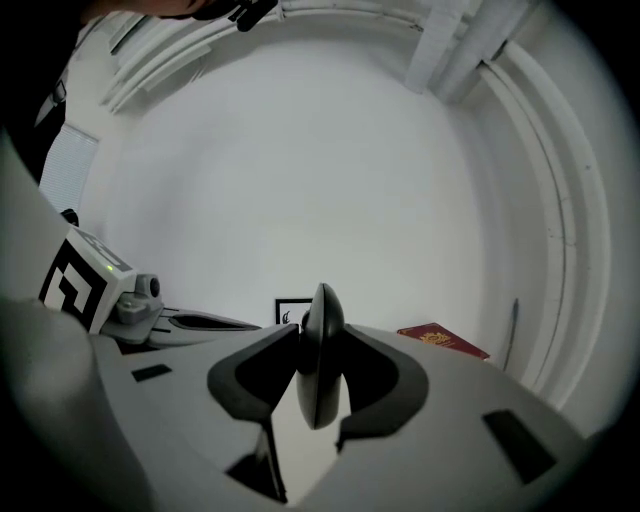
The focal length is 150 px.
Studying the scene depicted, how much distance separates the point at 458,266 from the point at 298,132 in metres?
0.86

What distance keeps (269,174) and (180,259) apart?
541 millimetres

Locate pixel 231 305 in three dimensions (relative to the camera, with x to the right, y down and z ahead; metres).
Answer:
(-0.339, 0.206, 0.512)

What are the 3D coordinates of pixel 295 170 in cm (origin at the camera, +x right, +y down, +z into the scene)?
(-9.2, -30.6, 52.5)

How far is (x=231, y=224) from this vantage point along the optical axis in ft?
1.73

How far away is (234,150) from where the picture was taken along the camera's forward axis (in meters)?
0.54

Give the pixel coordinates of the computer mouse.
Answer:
(318,385)

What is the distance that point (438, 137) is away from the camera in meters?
0.51

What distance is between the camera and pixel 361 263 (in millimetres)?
505

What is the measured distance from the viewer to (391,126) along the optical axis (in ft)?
1.69

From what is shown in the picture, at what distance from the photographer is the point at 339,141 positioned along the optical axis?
522 millimetres

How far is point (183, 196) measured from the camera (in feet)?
1.78

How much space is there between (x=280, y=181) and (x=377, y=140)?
1.414 feet

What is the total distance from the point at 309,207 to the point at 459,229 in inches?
24.43

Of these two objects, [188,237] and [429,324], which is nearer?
[429,324]

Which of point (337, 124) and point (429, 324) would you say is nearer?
point (429, 324)

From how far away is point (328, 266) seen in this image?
50.9 cm
